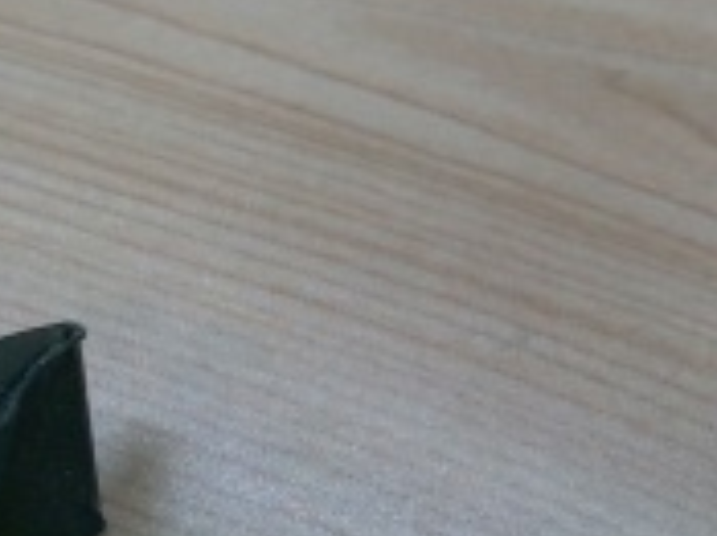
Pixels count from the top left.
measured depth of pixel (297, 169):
12 cm
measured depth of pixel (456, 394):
10 cm
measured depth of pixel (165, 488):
10 cm
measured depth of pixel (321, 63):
13 cm
